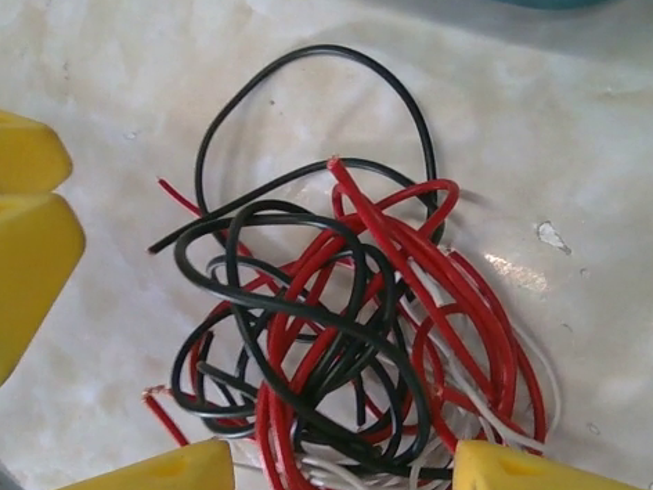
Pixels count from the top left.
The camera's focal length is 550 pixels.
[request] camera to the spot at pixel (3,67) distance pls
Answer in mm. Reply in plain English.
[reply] Maybe 285mm.
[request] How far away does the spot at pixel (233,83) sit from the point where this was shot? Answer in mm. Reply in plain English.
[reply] Depth: 221mm.
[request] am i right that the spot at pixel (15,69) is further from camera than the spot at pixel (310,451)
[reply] Yes
